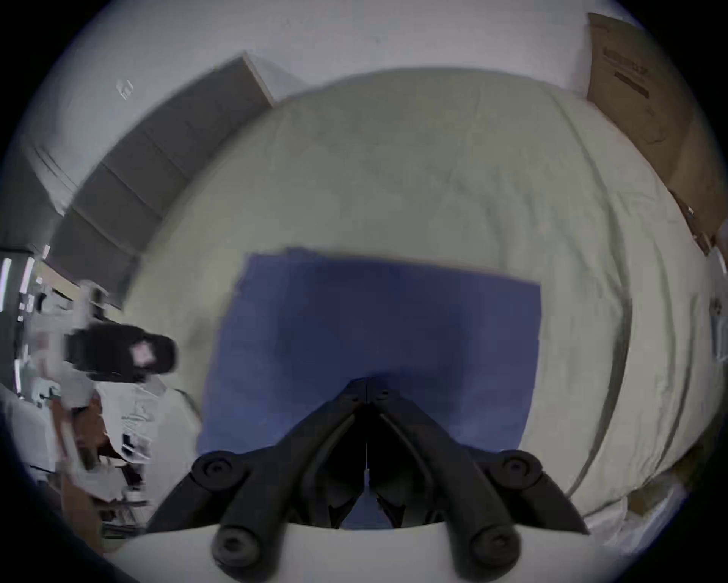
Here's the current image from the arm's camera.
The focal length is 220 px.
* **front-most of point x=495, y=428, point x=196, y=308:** Point x=495, y=428
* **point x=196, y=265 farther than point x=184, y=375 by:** 4.6 cm
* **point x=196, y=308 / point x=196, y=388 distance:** 8.3 cm
